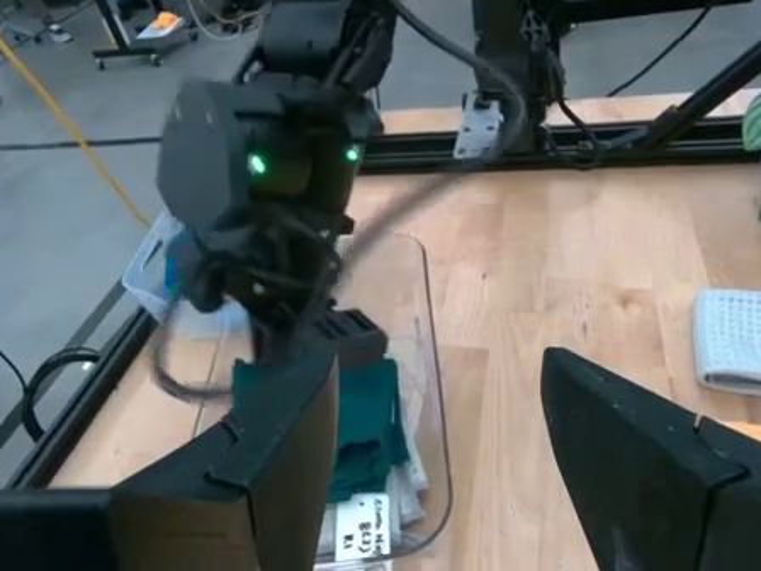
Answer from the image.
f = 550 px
Centering the claw on the white tag near [364, 531] means moving it 2 centimeters to the left and 22 centimeters down.
In the gripper's frame, the dark green cloth near [371, 444] sits relative to its pointing line, up or down, at 18 centimeters down.
Projected onto the approach axis, the distance from the fingertips to the dark green cloth near [371, 444] comes to 21 centimeters.
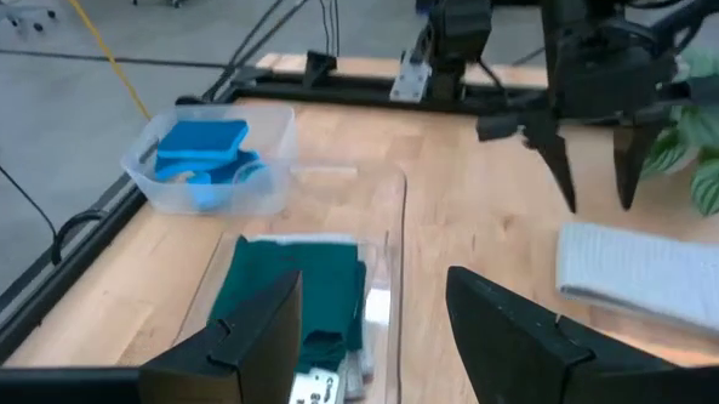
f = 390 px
Centering the claw on the white tag near [314, 388] means moving it 3 centimeters to the left and 18 centimeters down.
Projected onto the approach axis, the distance from the fingertips to the white tag near [314, 388] comes to 15 centimeters.
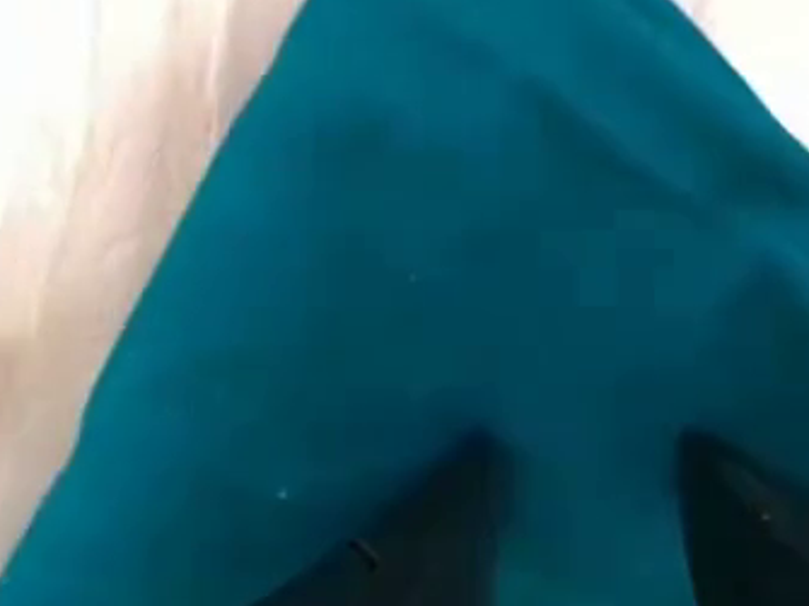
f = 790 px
Centering the claw on the dark green cloth near [518, 240] means moving it 1 centimeter to the left and 3 centimeters up.
